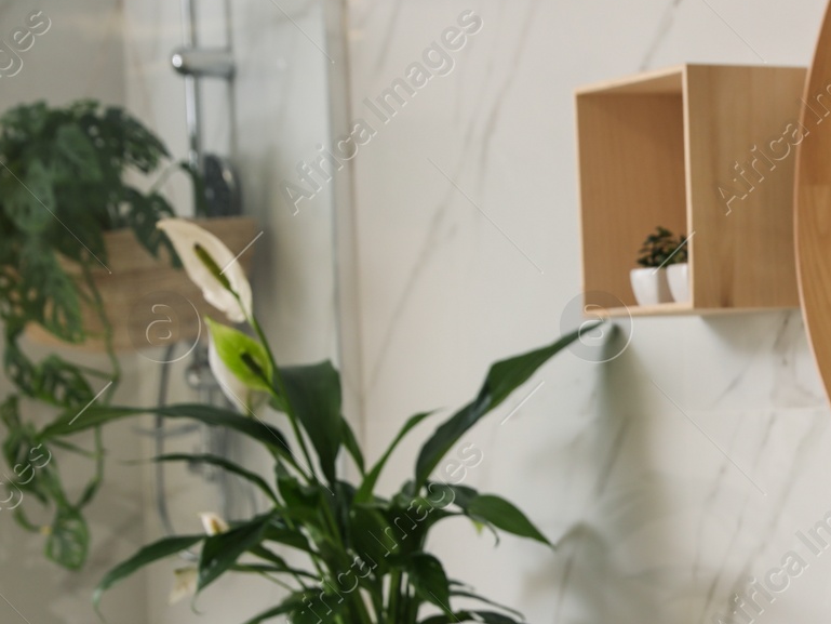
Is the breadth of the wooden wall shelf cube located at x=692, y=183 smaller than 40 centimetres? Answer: Yep.
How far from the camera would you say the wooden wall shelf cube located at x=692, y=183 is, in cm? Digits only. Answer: 266.3
